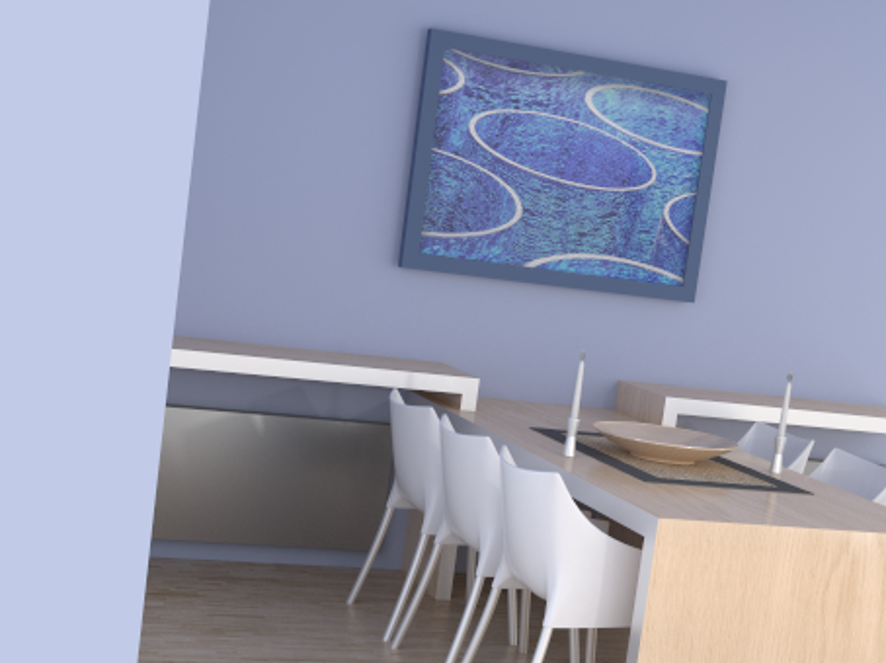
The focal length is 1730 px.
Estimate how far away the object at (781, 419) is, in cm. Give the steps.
Edge pixels: (787, 374), (776, 475)
True size ≈ 33.9 cm
Size in pixels = √((787 − 776)² + (475 − 374)²) = 102 px
Depth = focal length × true size / size in pixels = 1730 × 33.9 / 102 = 575.0 cm
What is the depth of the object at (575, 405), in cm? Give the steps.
Edge pixels: (582, 355), (569, 458)
True size ≈ 33.1 cm
Size in pixels = √((582 − 569)² + (458 − 355)²) = 104 px
Depth = focal length × true size / size in pixels = 1730 × 33.1 / 104 = 550.6 cm
